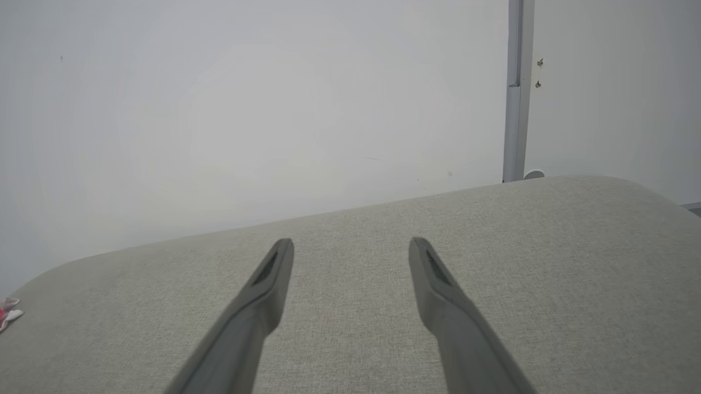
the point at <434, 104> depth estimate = 0.50 metres.
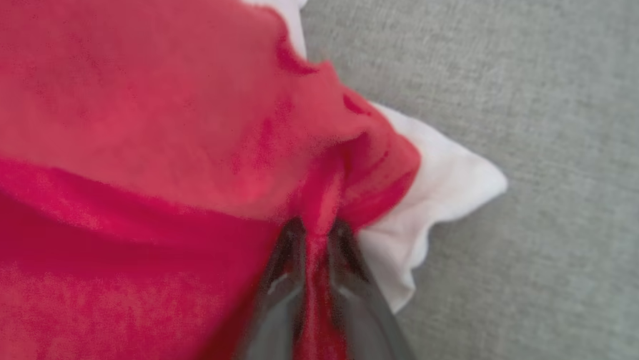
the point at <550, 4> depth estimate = 0.13 metres.
